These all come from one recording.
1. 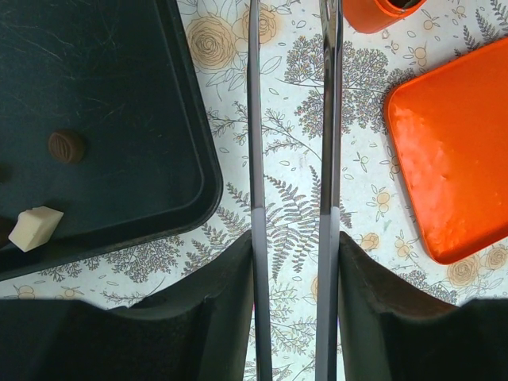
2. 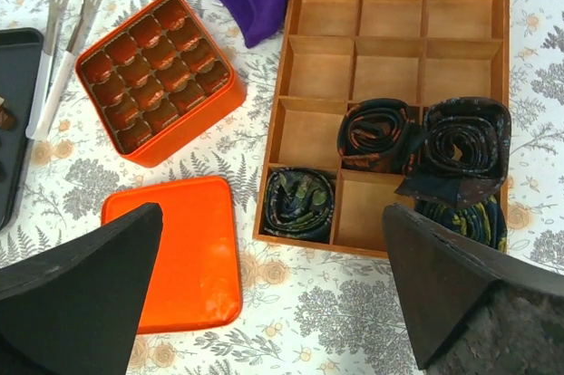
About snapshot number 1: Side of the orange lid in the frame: right.
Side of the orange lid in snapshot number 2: left.
